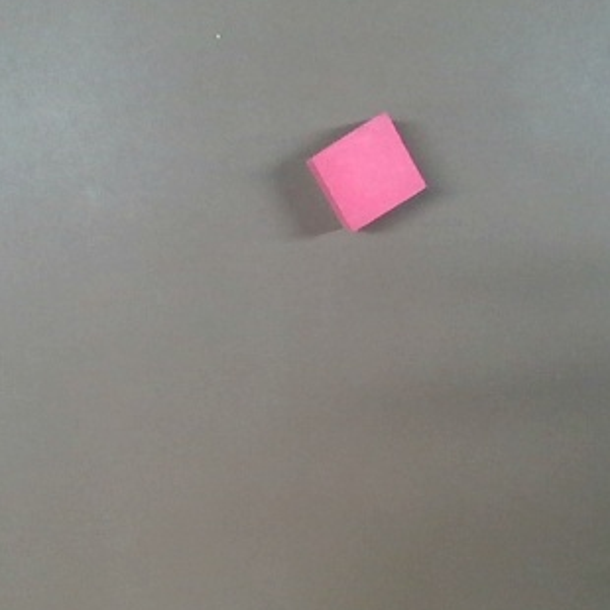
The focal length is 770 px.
Q: To grasp the pink cube near (365, 172), what opening width is needed?
[A] 2 centimeters
[B] 4 centimeters
[C] 10 centimeters
[D] 6 centimeters
A: [D] 6 centimeters
